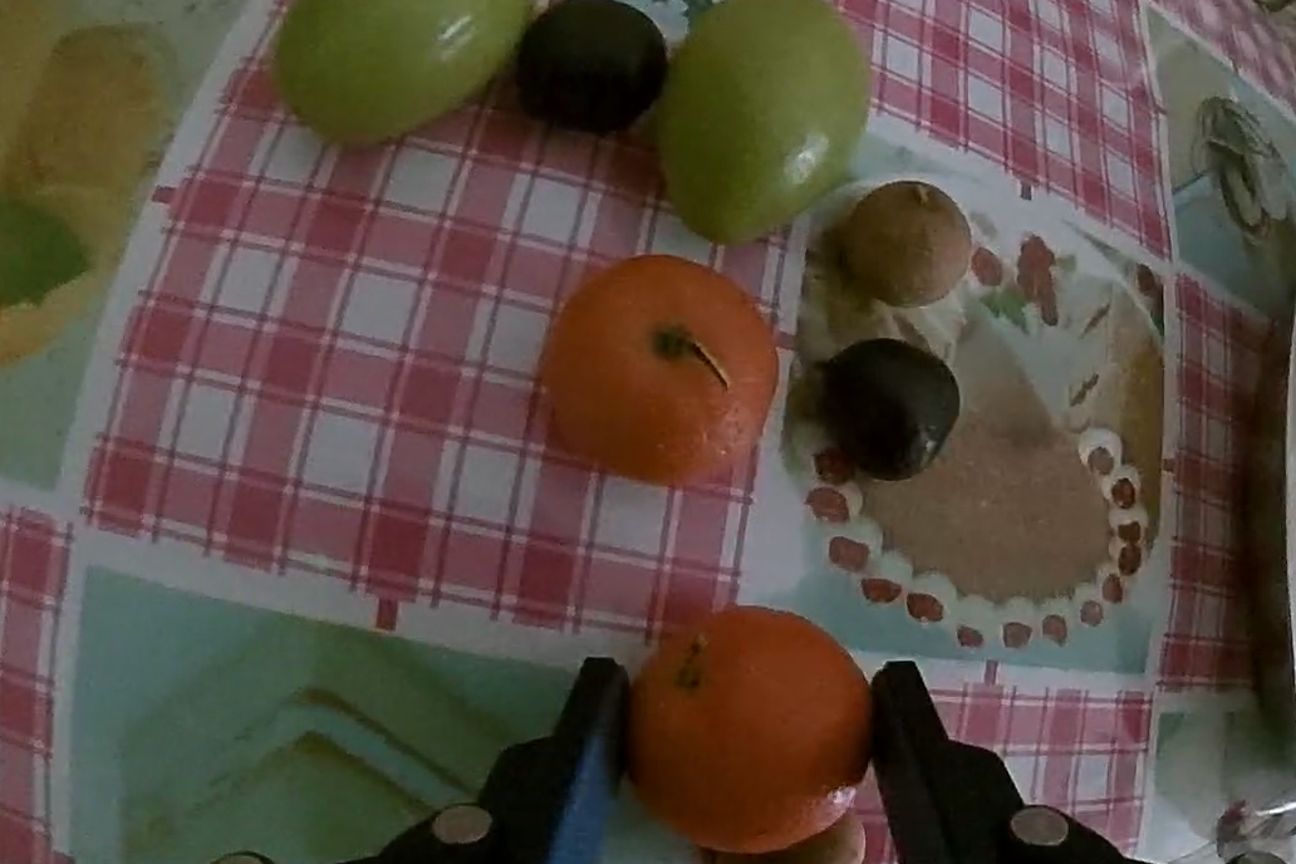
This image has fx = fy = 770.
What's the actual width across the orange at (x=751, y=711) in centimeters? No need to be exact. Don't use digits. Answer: three centimetres
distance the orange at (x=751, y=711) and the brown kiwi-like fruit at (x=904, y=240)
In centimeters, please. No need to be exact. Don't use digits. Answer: nine centimetres
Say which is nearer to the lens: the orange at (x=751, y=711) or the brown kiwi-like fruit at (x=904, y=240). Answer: the orange
